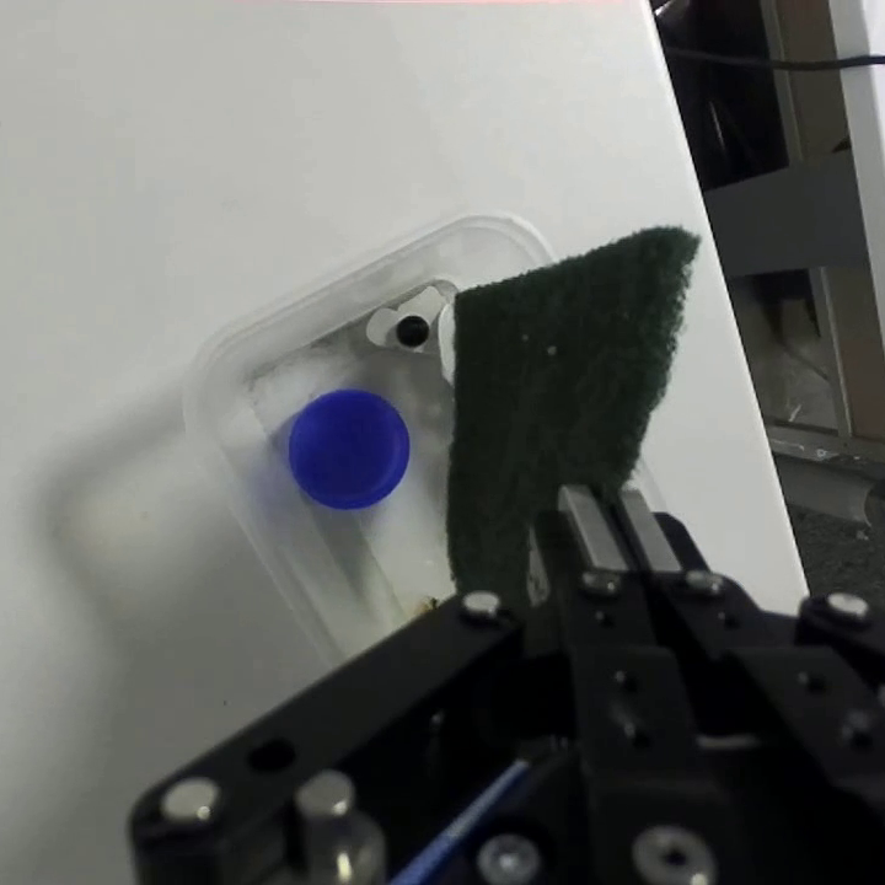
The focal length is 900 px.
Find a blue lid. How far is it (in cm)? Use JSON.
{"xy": [348, 450], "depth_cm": 28.7}
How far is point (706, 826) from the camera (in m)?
0.08
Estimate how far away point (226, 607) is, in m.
0.30
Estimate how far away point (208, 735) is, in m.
0.30
